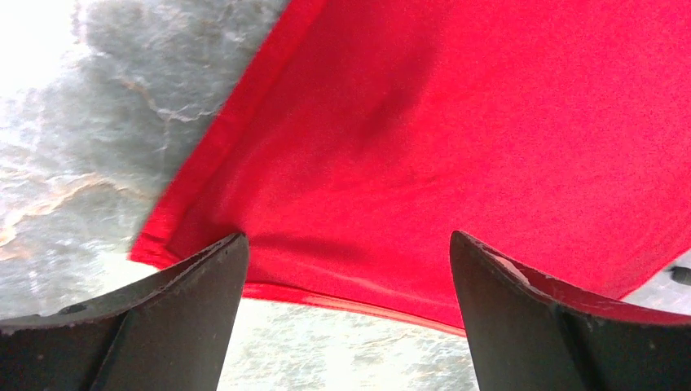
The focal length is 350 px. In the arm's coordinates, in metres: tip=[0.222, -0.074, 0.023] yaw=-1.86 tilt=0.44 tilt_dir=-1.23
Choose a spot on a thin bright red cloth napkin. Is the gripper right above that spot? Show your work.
Thin bright red cloth napkin: pixel (425, 118)
Where the gripper would land: (333, 216)
Gap right in the image: about 0.043 m
Gap up in the image: about 0.042 m
Image right, in the arm's axes = (cos(yaw), sin(yaw)) = (cos(-1.86), sin(-1.86)) = (-0.285, -0.958)
Image up, in the arm's axes = (-sin(yaw), cos(yaw)) = (0.958, -0.285)
Move = gap right * image right + gap up * image up = 0.043 * (-0.285, -0.958) + 0.042 * (0.958, -0.285) = (0.028, -0.053) m
Target = tip + move = (0.222, -0.074) + (0.028, -0.053) = (0.250, -0.127) m
Length of the move = sqrt(0.028^2 + (-0.053)^2) = 0.060 m
Lined up (within 0.02 m)? 0.060 >= 0.02, so no
